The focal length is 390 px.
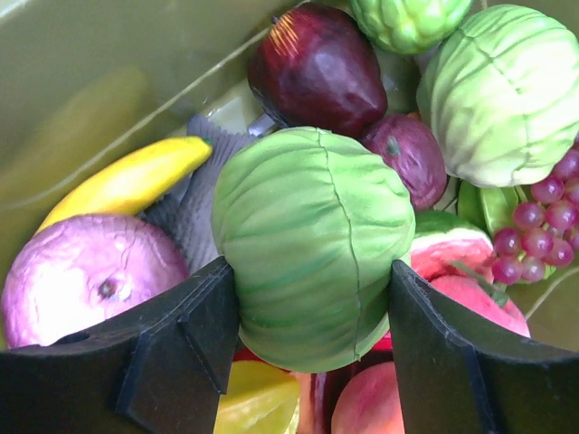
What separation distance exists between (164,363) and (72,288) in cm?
10.8

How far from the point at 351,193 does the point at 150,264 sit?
4.19 inches

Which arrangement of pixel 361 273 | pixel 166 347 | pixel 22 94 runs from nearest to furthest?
pixel 166 347 → pixel 361 273 → pixel 22 94

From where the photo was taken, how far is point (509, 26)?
183 mm

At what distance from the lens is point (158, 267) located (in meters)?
0.19

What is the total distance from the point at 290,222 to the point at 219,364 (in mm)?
47

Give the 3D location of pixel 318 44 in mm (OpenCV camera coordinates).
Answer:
(15, -89, 202)

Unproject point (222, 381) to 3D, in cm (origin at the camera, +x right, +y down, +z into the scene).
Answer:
(-2.0, 5.0, 12.1)

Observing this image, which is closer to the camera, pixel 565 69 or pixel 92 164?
pixel 565 69

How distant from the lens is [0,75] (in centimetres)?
13.0

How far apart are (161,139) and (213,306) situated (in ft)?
0.54

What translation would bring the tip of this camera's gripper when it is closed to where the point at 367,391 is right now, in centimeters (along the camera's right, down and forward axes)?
(3.1, 7.2, 5.0)

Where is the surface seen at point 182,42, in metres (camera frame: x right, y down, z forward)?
(-0.049, -0.080, 0.186)

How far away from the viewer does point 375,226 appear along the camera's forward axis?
0.410 ft

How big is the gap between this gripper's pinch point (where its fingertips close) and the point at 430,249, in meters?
0.10

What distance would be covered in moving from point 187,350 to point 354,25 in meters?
0.19

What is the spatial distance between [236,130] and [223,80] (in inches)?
1.28

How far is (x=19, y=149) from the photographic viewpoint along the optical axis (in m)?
0.17

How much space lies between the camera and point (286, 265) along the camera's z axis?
0.12m

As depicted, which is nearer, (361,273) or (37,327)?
(361,273)

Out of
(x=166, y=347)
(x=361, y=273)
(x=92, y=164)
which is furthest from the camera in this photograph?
(x=92, y=164)

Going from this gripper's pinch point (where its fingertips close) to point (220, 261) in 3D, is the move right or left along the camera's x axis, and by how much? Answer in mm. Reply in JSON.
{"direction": "left", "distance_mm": 33}

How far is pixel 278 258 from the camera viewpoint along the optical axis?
0.402ft

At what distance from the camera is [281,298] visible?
0.13 m

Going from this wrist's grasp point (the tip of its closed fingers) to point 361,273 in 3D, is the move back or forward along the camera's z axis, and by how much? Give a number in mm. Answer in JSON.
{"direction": "back", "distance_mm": 27}

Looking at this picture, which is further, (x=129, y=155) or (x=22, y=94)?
(x=129, y=155)

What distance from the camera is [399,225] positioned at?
130 mm
